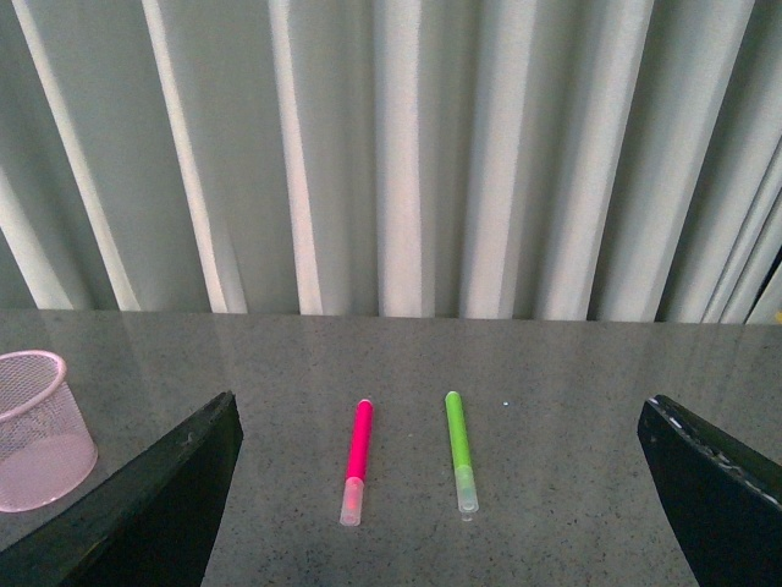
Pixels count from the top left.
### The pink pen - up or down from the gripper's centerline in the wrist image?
down

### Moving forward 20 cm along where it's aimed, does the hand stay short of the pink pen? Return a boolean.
true

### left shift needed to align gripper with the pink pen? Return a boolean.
true

